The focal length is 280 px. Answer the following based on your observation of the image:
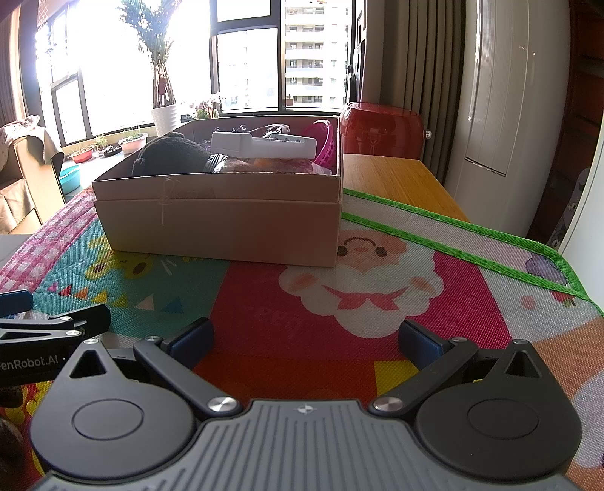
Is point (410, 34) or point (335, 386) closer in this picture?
point (335, 386)

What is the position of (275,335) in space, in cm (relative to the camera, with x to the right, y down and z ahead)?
(-1.7, 4.3, 15.0)

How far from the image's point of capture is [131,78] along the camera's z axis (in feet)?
7.71

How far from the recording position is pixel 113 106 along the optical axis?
254.7cm

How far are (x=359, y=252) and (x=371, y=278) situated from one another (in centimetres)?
2.9

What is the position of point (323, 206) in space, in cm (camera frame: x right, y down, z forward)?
(1.0, -2.9, 16.0)

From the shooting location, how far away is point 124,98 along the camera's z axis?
2.49 metres

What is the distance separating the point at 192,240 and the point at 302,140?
0.11m

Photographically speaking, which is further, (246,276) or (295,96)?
(295,96)

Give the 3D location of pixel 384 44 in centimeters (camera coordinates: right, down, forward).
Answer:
(25.3, -69.1, 69.5)

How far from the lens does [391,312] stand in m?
0.16

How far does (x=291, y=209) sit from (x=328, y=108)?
9.070ft

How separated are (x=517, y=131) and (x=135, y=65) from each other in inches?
141.65

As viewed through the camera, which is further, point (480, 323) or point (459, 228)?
point (459, 228)

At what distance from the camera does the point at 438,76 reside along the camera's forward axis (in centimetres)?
67.8

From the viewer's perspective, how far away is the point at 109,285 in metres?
0.18

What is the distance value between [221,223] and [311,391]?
0.379 feet

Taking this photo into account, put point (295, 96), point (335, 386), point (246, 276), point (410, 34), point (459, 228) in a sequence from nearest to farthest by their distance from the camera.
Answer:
point (335, 386) → point (246, 276) → point (459, 228) → point (410, 34) → point (295, 96)

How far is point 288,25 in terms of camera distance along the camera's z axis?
6.819 ft

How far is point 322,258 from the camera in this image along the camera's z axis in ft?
0.61

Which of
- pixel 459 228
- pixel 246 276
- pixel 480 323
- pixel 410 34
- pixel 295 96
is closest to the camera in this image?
pixel 480 323

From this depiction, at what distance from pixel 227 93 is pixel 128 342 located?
3.11 metres

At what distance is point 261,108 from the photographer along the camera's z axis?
2.63m
